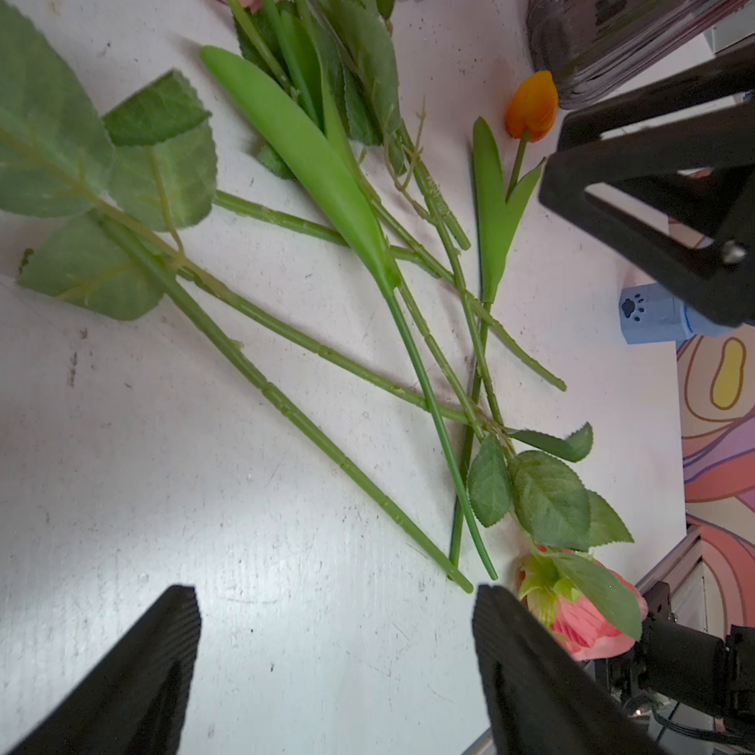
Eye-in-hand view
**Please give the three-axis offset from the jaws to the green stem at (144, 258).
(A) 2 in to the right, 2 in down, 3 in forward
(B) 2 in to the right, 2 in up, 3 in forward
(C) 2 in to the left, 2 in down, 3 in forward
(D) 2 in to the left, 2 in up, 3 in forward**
(D)

